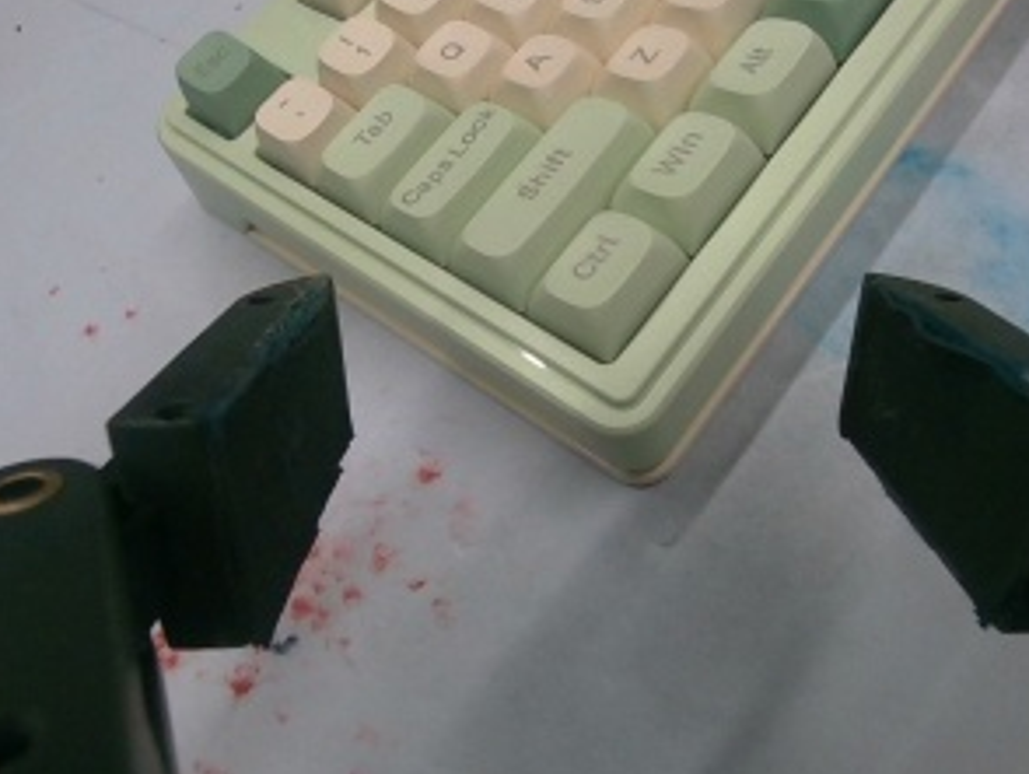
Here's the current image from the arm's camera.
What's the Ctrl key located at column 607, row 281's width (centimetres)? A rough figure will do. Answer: Around 2 centimetres
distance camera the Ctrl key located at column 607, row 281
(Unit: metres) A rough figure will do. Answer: Around 0.12 metres
